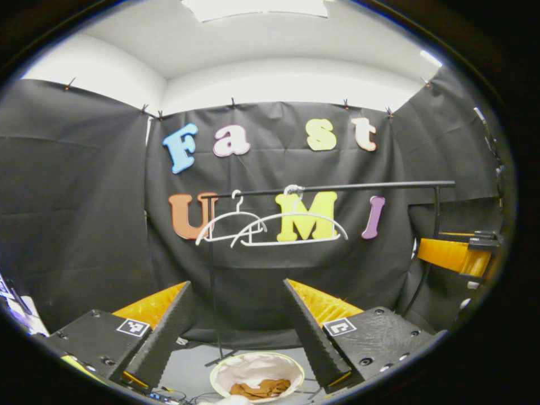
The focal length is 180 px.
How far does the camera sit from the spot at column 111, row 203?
Maybe 24.6in.

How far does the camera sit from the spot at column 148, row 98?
Maybe 48.5in.

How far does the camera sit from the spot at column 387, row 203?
Maybe 35.0in.

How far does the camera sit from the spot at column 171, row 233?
Maybe 35.1in.

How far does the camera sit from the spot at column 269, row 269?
Maybe 34.2in.

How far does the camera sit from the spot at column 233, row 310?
Maybe 33.5in.

